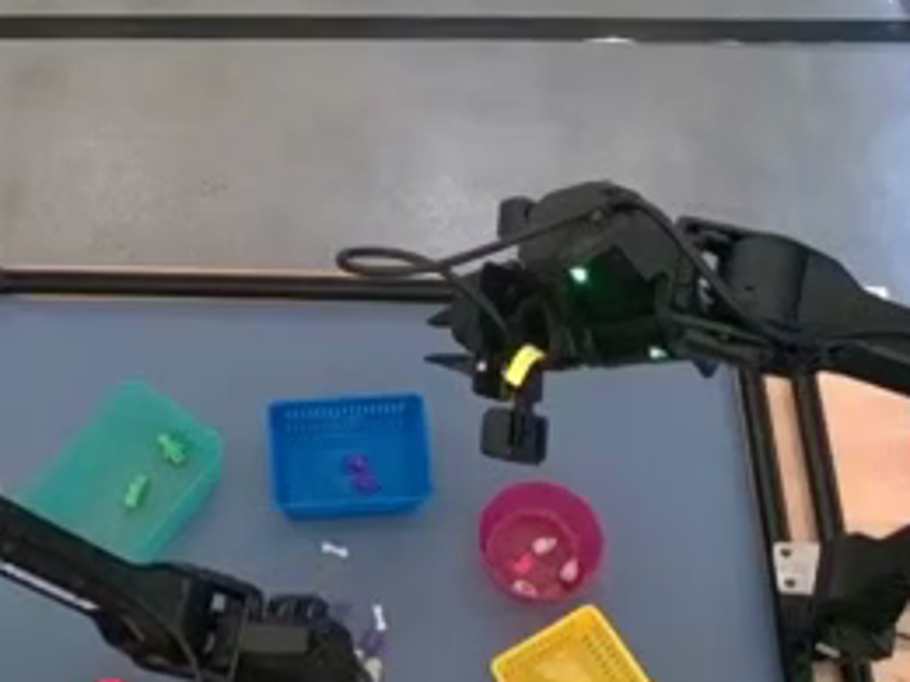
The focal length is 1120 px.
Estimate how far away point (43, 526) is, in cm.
74.2
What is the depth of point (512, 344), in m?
0.713
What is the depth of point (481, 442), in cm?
75.1
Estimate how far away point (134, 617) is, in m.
0.781
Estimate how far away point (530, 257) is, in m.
0.777
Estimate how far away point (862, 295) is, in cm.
64.3
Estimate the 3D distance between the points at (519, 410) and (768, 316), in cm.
17.7
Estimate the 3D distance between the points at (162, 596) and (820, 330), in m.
0.461
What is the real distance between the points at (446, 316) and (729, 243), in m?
0.215
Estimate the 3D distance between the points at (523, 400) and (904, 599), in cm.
38.0
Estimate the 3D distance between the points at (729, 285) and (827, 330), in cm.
5.9
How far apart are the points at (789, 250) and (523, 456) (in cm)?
20.9
